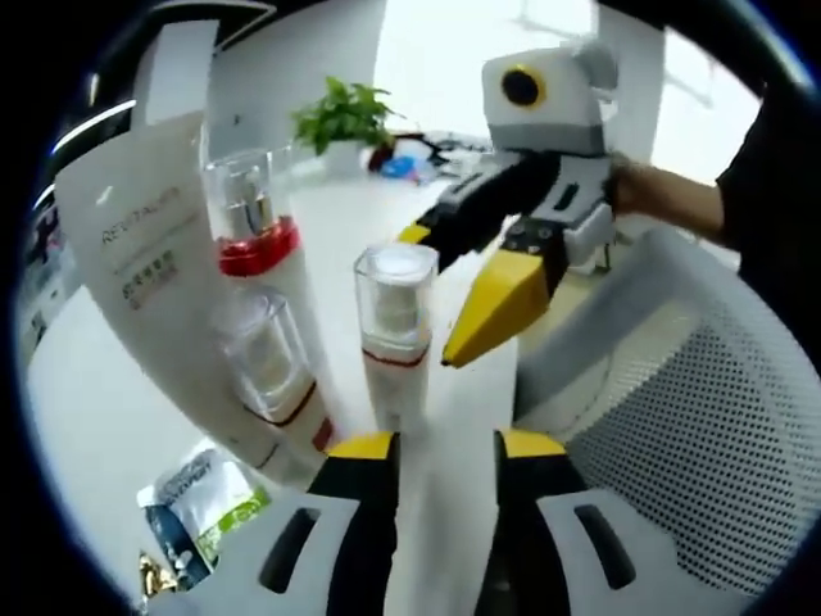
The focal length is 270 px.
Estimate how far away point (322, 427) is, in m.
0.105
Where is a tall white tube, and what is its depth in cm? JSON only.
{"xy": [394, 272], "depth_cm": 8.8}
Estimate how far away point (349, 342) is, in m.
0.227
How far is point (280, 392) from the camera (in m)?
0.077
